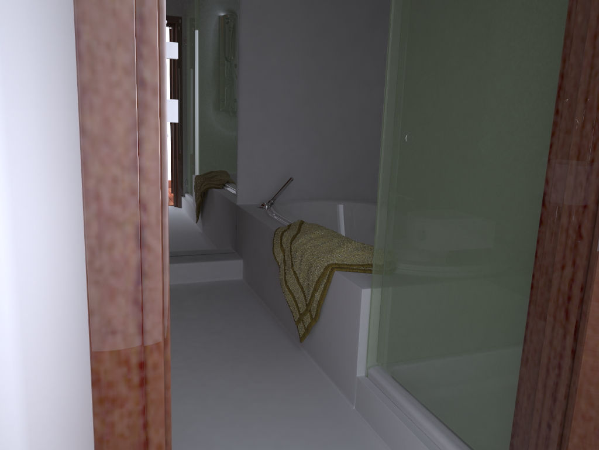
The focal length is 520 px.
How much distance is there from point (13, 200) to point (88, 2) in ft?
0.74

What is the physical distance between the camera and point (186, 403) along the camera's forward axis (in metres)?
1.87

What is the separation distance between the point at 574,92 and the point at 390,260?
90cm

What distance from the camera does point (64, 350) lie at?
24.3 inches

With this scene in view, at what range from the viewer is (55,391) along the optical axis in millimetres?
623

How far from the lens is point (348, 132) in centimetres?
359

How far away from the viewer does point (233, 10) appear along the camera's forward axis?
3130 millimetres

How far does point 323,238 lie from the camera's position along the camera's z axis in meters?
2.28

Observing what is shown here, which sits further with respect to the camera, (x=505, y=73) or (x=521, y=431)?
(x=505, y=73)

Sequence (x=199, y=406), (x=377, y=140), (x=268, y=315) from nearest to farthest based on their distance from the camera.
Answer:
1. (x=199, y=406)
2. (x=268, y=315)
3. (x=377, y=140)

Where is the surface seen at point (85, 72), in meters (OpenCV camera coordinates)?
(-0.21, -0.15, 0.52)

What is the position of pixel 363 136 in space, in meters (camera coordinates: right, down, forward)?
(0.45, -0.62, 3.63)

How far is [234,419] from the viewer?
5.84ft

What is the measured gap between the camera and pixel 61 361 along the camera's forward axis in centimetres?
62

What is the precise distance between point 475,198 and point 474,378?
0.47 meters

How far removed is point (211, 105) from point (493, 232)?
2312 millimetres

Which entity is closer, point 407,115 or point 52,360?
point 52,360

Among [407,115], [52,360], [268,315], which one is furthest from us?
[268,315]

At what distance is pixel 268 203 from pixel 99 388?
2.74m

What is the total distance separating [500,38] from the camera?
1217mm

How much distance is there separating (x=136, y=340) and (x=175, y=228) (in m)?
2.75

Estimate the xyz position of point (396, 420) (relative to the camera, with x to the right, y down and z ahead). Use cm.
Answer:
(30, 60, 160)
